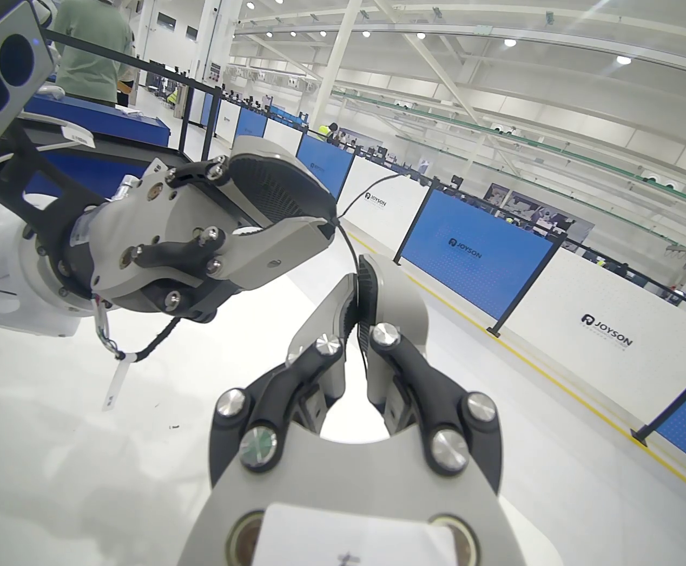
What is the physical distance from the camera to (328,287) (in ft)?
8.203

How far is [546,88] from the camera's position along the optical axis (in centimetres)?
392.4

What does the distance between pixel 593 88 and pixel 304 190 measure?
600.3 cm

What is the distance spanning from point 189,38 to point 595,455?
8.722 metres

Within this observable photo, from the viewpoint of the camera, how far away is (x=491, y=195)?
4566 millimetres

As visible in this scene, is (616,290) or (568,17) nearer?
(616,290)

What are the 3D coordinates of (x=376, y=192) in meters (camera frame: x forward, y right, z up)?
(3.909, 0.547, 1.381)

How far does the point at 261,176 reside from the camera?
11.8cm

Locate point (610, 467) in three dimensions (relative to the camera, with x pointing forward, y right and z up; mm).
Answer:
(1627, 1869, -1294)

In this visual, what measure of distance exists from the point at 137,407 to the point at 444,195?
3433 mm

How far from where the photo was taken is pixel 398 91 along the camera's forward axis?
528.3 centimetres

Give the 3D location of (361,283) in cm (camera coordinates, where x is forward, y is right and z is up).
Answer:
(11.5, 0.9, -0.1)

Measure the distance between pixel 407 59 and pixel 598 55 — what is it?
319.0cm

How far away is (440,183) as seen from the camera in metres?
3.282

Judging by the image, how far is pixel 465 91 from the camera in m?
4.770

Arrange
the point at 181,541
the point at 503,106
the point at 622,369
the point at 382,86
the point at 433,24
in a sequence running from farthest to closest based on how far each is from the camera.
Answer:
the point at 382,86 → the point at 503,106 → the point at 433,24 → the point at 622,369 → the point at 181,541

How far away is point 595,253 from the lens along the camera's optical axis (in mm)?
2195

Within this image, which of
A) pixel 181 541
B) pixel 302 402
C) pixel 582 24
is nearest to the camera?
pixel 302 402

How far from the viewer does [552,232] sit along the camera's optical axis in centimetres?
237.1

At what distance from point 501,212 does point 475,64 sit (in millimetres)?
3787

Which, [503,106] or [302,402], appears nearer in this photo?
[302,402]

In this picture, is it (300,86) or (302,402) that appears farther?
(300,86)

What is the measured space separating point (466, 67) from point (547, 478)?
20.236ft
